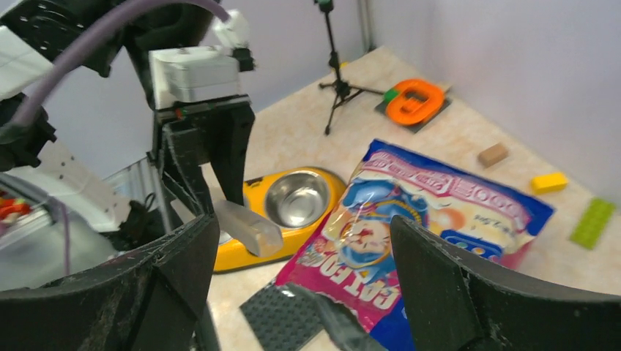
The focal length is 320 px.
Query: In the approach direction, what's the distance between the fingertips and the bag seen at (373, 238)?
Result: 12.6 centimeters
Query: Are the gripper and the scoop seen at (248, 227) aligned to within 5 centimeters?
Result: no
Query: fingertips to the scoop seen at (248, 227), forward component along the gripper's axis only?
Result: 5.0 centimeters
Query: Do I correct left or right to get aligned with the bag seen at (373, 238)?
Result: right
